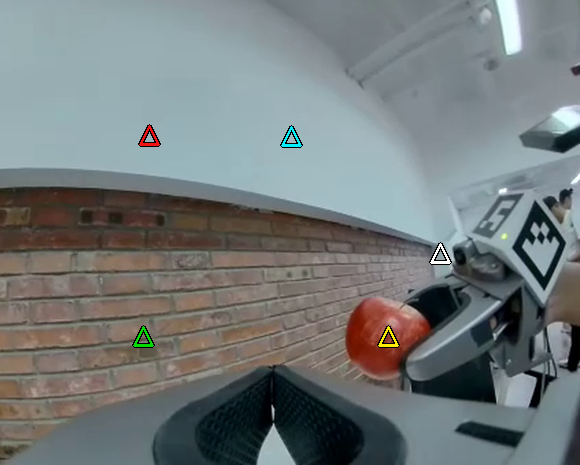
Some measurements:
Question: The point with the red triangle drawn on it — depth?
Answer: 0.422 metres

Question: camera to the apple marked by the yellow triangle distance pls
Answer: 0.141 metres

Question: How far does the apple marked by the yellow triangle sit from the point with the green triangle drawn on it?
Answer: 0.547 metres

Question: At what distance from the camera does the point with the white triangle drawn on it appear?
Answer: 2.599 metres

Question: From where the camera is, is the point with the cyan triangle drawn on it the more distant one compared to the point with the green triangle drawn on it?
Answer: Yep

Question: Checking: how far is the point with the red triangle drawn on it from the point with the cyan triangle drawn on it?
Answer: 0.502 metres

